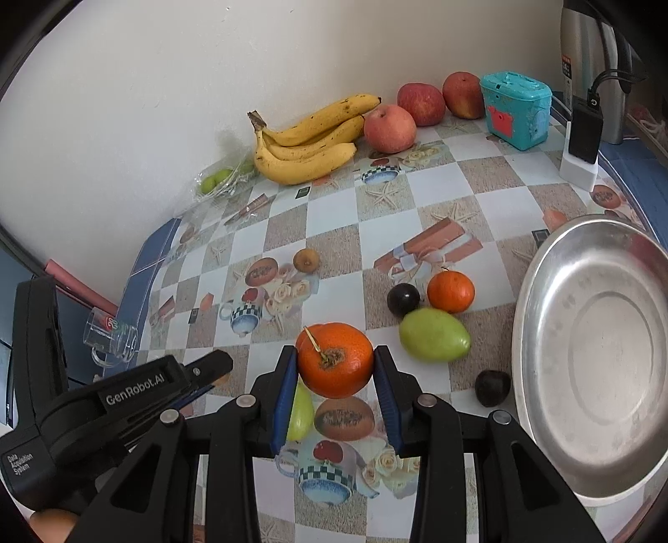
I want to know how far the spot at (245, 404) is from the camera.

About 7.5cm

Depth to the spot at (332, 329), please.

About 11.7cm

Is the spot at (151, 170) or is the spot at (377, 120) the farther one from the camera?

The spot at (151, 170)

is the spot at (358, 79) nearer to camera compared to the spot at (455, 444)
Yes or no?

No

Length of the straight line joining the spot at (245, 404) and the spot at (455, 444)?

About 6.6cm

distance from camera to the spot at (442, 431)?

About 6.2cm

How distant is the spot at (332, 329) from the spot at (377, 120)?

About 29.1cm

